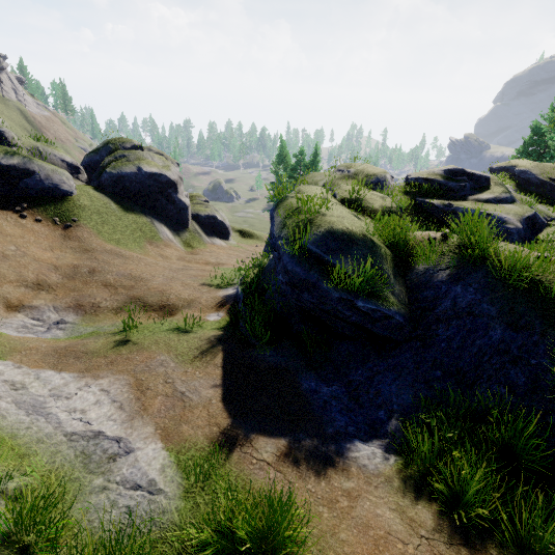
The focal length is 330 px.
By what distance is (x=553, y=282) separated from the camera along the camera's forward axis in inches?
228

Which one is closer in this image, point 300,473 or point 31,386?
point 300,473

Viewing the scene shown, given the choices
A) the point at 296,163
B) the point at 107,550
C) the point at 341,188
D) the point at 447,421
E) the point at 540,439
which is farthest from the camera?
the point at 296,163

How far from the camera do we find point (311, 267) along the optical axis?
7.02 meters

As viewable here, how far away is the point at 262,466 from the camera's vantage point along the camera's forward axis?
5.03 meters

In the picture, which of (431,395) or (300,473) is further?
(431,395)

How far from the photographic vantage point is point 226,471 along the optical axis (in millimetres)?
4794

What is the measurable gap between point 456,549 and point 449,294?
4.10 metres

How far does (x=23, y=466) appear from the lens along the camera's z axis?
467cm

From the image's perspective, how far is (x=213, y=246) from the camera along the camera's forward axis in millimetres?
25317

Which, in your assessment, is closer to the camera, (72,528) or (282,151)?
(72,528)

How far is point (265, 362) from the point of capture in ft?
25.3

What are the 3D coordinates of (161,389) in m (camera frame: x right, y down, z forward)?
(-2.30, 2.22, 6.59)

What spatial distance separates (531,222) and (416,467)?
499 inches

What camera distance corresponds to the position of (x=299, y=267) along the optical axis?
23.3ft

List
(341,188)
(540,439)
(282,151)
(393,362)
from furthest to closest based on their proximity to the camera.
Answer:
(282,151) → (341,188) → (393,362) → (540,439)

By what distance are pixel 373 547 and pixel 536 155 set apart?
43568 millimetres

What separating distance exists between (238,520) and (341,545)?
1.32 metres

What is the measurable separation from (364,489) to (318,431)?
118cm

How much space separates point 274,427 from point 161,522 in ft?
7.07

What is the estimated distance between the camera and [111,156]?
1985cm

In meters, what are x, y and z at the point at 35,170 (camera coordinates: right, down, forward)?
(-11.10, -4.91, 15.30)

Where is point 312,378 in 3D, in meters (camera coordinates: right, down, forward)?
(0.77, 2.19, 7.22)
